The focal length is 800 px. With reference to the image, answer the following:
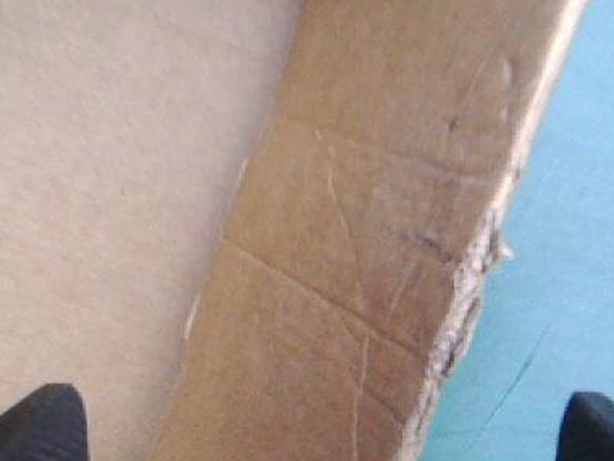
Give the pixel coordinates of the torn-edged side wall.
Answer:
(348,337)

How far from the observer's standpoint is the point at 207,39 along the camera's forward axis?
9.81 inches

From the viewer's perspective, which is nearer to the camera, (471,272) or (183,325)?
(471,272)

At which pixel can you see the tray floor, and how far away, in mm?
(42, 128), 252 mm

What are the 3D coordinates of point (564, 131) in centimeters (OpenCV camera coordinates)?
(8.1, -3.1, 25.0)

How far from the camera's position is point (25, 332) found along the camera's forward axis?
256 millimetres

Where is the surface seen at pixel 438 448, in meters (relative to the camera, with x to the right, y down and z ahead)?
(0.043, 0.071, 0.261)

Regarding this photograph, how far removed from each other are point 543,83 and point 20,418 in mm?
98

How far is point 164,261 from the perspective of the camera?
254 mm

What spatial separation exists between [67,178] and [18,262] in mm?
31

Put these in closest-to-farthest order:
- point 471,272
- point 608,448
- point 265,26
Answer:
point 608,448
point 471,272
point 265,26

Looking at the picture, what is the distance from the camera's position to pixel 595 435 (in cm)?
10.6

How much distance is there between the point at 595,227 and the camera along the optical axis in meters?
0.25

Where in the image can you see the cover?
(348, 224)

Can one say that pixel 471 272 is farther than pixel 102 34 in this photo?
No

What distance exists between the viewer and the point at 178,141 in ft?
0.82

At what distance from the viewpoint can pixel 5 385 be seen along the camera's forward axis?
10.14 inches

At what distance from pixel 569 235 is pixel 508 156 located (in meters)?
0.12

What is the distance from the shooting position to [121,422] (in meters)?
0.26

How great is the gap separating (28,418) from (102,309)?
153 millimetres
